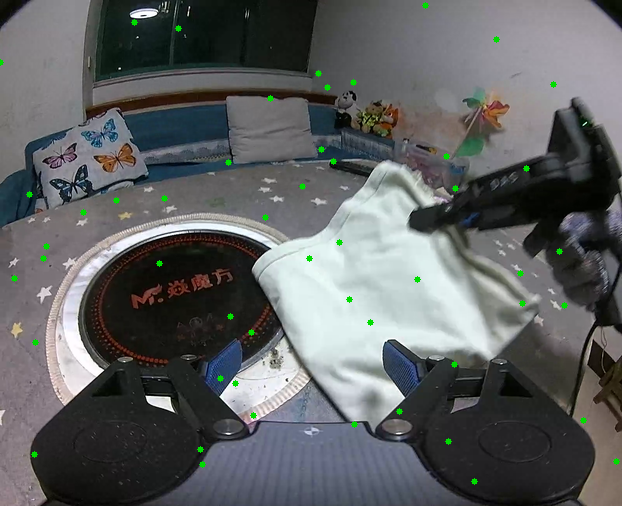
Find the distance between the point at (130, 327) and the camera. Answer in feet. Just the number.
0.7
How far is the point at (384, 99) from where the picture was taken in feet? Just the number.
6.1
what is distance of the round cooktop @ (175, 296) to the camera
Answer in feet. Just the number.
0.9
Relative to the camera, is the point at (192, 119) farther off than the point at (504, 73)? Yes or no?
Yes
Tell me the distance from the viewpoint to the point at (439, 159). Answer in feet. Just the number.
4.6
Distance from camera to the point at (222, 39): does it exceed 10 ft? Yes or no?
No
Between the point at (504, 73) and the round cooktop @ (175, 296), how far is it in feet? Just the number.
6.0
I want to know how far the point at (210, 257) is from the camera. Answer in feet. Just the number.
1.1
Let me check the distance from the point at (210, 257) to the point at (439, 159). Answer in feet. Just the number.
4.9
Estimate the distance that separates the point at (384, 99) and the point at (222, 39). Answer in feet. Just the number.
5.2
